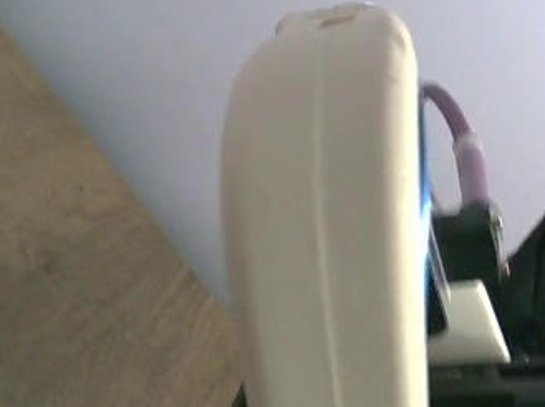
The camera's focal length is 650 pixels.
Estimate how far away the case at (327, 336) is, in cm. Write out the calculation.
True span: about 1.5 cm
Endpoints: (241, 342), (426, 330)
Span in pixels = sqrt((426 - 241)^2 + (342 - 330)^2) = 185 px
Depth = focal length * true span / span in pixels = 650 * 1.5 / 185 = 5.3 cm
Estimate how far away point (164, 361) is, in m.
0.544
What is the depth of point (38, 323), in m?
0.448
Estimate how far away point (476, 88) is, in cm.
60.0
